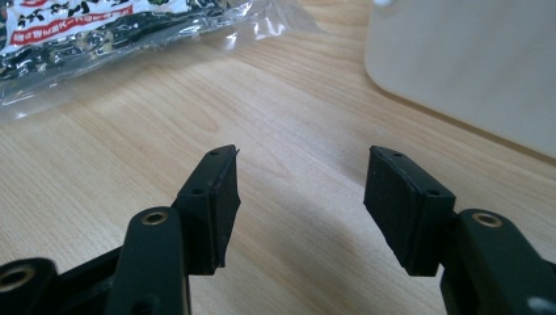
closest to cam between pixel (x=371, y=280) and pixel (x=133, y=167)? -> pixel (x=371, y=280)
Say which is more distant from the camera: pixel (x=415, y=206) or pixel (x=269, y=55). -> pixel (x=269, y=55)
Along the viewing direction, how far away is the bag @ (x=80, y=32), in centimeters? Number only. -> 17.3
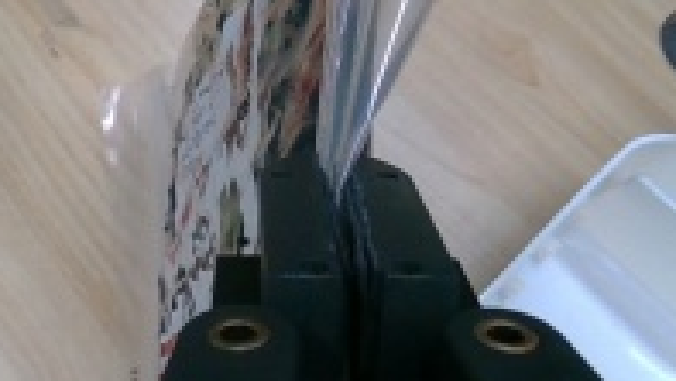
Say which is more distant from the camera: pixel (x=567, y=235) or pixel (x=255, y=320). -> pixel (x=567, y=235)
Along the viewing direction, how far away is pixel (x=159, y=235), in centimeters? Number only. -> 33.2
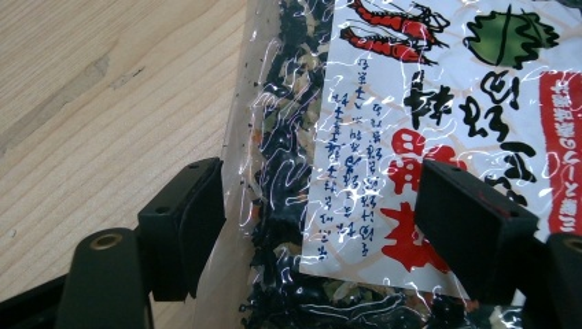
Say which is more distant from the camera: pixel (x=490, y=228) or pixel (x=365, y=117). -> pixel (x=365, y=117)
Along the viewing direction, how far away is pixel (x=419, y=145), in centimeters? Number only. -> 9.3
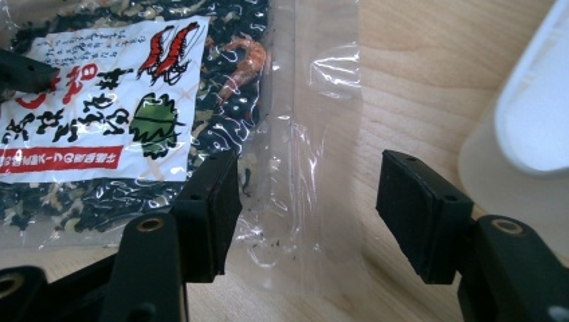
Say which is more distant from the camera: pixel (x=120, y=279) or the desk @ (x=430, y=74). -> desk @ (x=430, y=74)
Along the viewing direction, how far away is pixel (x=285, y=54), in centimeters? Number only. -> 16.3
